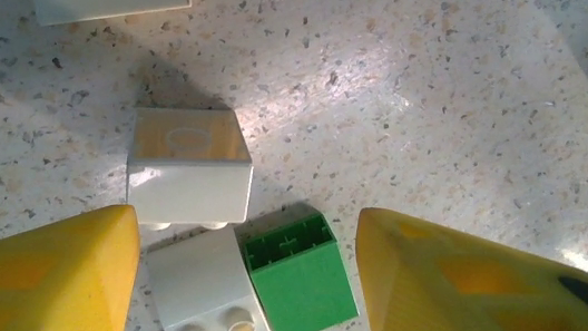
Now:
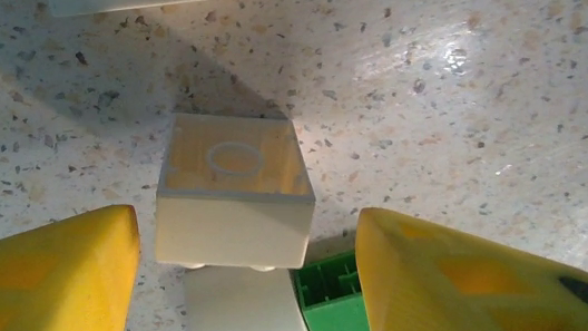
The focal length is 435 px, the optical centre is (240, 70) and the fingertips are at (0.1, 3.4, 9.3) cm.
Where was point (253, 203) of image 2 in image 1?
[205, 167]
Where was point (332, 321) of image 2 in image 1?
[275, 281]
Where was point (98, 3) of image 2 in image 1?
[76, 14]
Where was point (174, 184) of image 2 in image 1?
[140, 156]
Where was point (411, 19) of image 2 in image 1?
[324, 25]
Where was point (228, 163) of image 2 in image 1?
[184, 142]
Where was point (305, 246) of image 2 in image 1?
[246, 204]
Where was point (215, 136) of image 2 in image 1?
[172, 123]
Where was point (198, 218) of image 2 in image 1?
[161, 183]
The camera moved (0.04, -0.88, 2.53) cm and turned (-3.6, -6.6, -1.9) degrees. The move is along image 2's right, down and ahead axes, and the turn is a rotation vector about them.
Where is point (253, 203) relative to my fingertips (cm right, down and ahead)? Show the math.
Same point in image 1: (205, 167)
Lens distortion: small
With the camera's turn undone = (205, 167) rotated by (3.6, 6.6, 1.9) degrees = (253, 138)
Shift in y = 138 − 203 = -65 px
Pixels from centre = 138 − 70 = 68 px
Depth = (focal length × move down − pixels from centre × move ahead) / shift = (435 × (-0.88) − 68 × 2.53) / (-65) = (-382.8 − 172.04) / (-65) = -554.84 / (-65) = 8.5 cm
Right of the camera = (x − centre x) × depth / focal length = (253 − 240) × 8.5 / 435 = 0.3 cm
Down from the camera = (y − centre y) × depth / focal length = (203 − 70) × 8.5 / 435 = 2.6 cm
From the fingertips = (right, down, depth) − fingertips = (0.3, 2.6, 8.5) − (0.1, 3.4, 9.3) = (0.2, -0.8, -0.8) cm
Between the fingers? maybe
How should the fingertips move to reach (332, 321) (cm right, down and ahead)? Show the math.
Same point in image 1: (275, 281)
Lens distortion: small
With the camera's turn undone = (275, 281) rotated by (3.6, 6.6, 1.9) degrees = (318, 253)
Shift in y = 253 − 321 = -68 px
Pixels from centre = 253 − 70 = 183 px
Depth = (focal length × move down − pixels from centre × move ahead) / shift = (435 × (-0.88) − 183 × 2.53) / (-68) = (-382.8 − 462.99) / (-68) = -845.79 / (-68) = 12.4 cm
Right of the camera = (x − centre x) × depth / focal length = (332 − 240) × 12.4 / 435 = 2.6 cm
Down from the camera = (y − centre y) × depth / focal length = (321 − 70) × 12.4 / 435 = 7.2 cm
From the fingertips = (right, down, depth) − fingertips = (2.6, 7.2, 12.4) − (0.1, 3.4, 9.3) = (2.5, 3.8, 3.1) cm
Between the fingers? no
